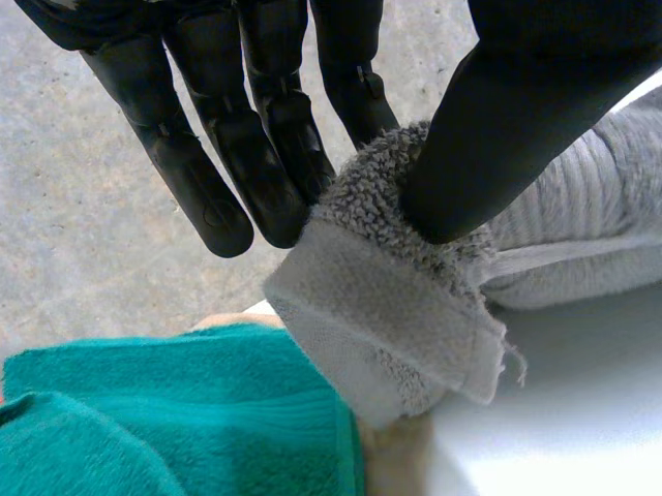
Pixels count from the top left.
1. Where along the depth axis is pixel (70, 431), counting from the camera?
I'd estimate 6.3 in.
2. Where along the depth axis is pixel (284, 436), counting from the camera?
I'd estimate 7.8 in.
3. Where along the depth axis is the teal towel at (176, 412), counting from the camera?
I'd estimate 8.2 in.
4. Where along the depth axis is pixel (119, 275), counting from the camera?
I'd estimate 19.2 in.
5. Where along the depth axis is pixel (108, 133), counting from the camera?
I'd estimate 18.0 in.
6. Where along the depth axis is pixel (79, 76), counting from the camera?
I'd estimate 17.3 in.
